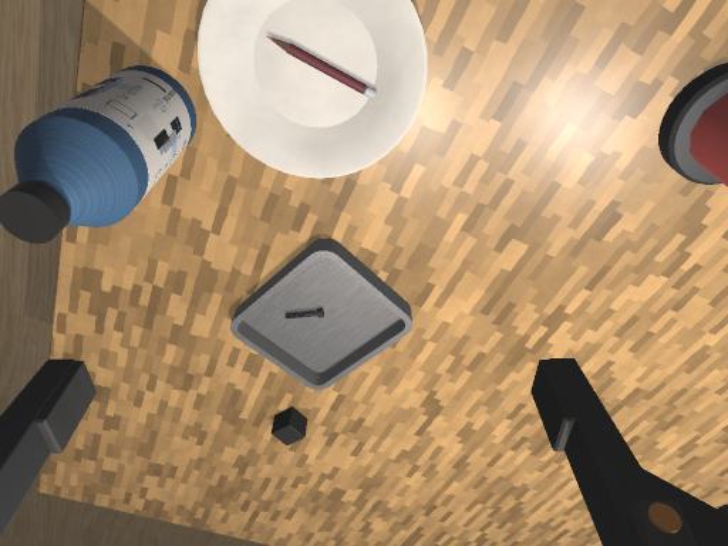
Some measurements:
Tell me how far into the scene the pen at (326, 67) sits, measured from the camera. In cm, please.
35.9 cm
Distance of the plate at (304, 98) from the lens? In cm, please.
38.0 cm
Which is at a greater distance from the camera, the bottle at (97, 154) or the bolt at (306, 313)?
the bolt
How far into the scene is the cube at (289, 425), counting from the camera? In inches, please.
22.3 in
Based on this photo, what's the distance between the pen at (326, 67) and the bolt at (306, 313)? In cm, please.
23.3 cm
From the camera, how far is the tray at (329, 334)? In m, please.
0.519 m
